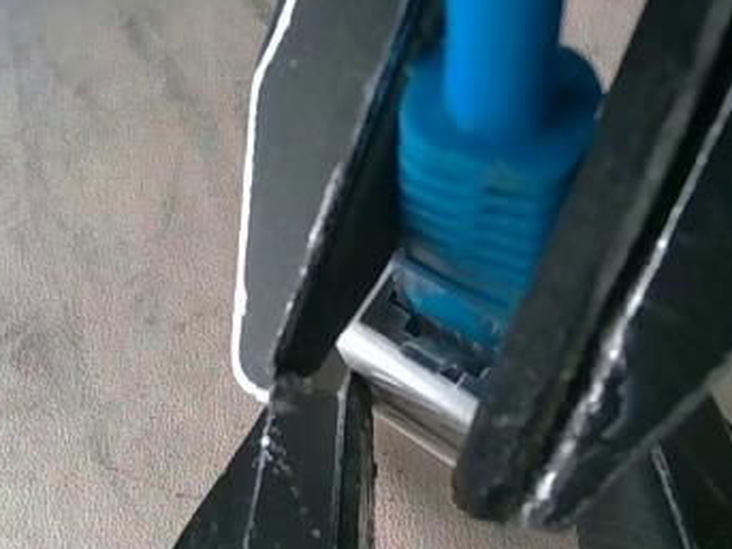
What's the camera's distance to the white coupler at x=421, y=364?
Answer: 3.5 in
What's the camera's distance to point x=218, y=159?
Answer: 4.6 in
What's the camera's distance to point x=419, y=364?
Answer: 3.5 in
